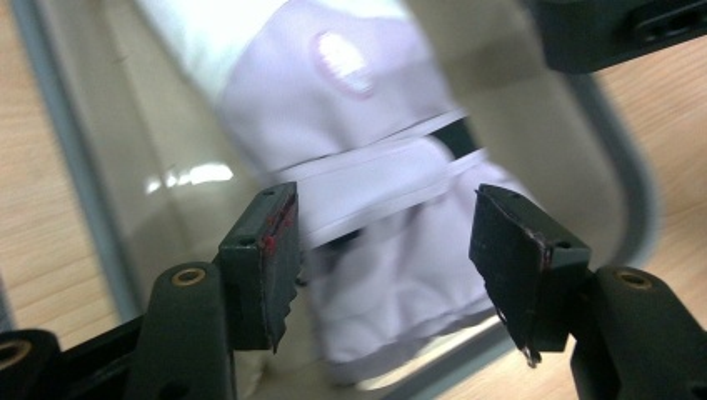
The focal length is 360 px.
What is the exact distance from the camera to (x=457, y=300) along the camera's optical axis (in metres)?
0.137

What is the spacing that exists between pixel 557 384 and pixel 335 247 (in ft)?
0.544

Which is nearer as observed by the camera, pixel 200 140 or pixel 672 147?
pixel 200 140

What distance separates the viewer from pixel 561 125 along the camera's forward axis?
25.8 centimetres

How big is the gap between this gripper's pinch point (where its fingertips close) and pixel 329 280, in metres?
0.032

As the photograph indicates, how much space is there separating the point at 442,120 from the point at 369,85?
0.037 meters

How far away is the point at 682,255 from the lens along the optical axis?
25.0cm

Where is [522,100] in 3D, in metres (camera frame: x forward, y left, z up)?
(0.256, -0.120, 0.071)

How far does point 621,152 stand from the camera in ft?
0.484

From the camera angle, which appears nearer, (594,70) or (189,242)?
(594,70)

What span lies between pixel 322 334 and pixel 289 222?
5.8 centimetres

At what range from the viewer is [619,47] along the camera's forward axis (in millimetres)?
88

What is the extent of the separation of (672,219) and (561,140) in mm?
99

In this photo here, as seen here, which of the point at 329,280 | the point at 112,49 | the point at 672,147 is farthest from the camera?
the point at 672,147

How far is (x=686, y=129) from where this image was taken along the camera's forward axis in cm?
28.4

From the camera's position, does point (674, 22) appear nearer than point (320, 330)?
Yes

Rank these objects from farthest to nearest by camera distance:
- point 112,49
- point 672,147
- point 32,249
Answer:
point 672,147, point 112,49, point 32,249

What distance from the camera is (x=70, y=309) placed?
15.5 cm

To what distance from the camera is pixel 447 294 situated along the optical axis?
5.40 inches

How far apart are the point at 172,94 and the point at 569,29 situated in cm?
18.6

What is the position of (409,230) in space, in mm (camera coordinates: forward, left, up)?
(139, -21, -12)

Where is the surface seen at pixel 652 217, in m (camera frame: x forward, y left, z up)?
(0.139, -0.116, -0.007)

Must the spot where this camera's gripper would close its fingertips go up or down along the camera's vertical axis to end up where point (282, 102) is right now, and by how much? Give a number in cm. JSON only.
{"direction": "up", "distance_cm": 4.3}

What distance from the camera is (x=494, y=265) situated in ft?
0.299

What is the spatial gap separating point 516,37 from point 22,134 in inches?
12.26

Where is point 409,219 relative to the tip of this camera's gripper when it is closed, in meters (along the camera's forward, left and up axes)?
(0.026, -0.012, 0.000)

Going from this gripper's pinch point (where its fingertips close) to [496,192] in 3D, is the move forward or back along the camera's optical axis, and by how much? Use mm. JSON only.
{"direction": "back", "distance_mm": 17}
